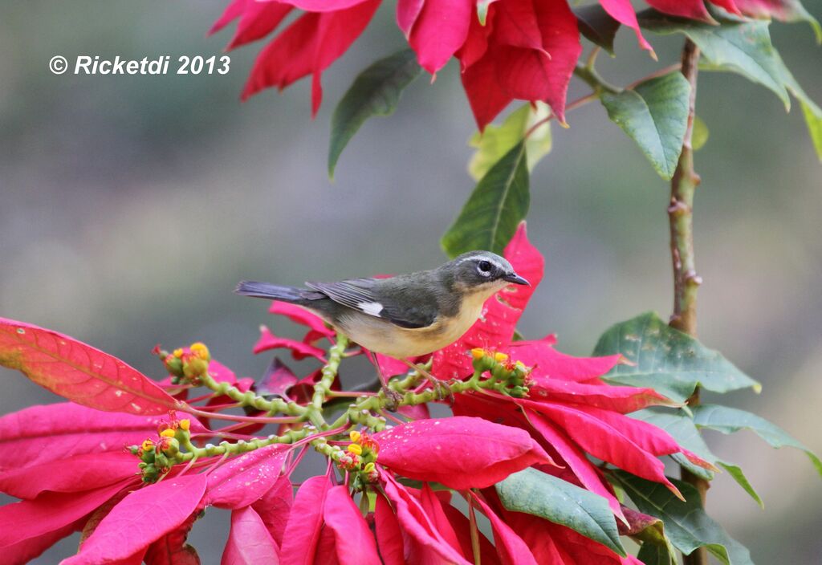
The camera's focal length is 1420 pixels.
The longest visible dimension of the bird is 14 centimeters.
Of the pair the bird and the green stem @ (238,446), the one farther out is the bird.
The camera's distance to the green leaf @ (668,359) comes out to 62 centimeters.
